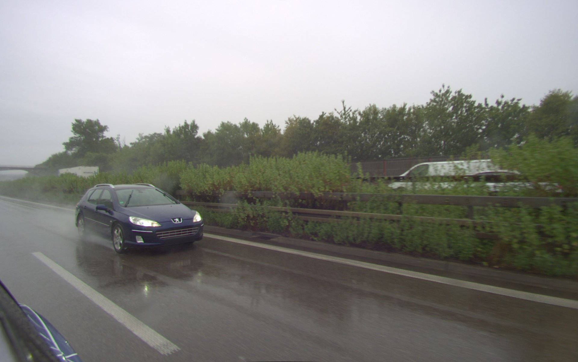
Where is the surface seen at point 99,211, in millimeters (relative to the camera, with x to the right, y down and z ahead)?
(-4769, 799, 7755)

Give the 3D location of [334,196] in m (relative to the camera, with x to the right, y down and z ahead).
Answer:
(1.22, 0.38, 7.35)

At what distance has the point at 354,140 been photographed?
105 feet

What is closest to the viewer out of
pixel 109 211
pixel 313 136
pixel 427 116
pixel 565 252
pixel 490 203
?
pixel 565 252

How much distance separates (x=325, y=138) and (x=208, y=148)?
86.7 feet

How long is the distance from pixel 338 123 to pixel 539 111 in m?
17.2

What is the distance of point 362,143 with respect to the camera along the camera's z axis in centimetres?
3004

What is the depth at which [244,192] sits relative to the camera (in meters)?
11.3

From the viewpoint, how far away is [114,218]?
25.3ft

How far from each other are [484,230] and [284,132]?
37.9 metres

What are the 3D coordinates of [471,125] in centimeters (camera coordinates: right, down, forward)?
(1582, -443, 2537)

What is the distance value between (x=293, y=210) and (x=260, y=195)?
162 centimetres

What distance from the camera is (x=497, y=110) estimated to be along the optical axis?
25397mm

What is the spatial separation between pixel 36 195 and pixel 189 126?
27958 mm

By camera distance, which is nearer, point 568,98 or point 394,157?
point 568,98

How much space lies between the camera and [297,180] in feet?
28.5

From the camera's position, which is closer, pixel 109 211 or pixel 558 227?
pixel 558 227

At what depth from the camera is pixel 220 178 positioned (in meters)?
10.4

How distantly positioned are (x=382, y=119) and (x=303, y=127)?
31.7ft

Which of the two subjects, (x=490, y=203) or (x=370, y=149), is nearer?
(x=490, y=203)

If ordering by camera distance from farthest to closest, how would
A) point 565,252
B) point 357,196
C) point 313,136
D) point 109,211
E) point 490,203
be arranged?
point 313,136 → point 109,211 → point 357,196 → point 490,203 → point 565,252

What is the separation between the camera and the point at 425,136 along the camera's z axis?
87.5 ft

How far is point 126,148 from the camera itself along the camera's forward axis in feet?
254
